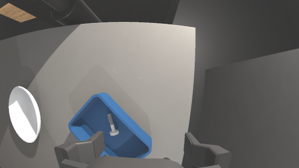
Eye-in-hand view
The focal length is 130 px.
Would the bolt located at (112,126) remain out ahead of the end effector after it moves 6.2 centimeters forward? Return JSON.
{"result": true}
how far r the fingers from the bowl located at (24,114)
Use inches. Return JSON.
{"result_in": 16.4}
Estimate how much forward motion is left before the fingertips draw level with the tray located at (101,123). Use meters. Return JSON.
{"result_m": 0.148}
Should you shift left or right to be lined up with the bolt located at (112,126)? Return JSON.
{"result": "left"}
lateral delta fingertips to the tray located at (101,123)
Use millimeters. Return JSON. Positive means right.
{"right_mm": -104}
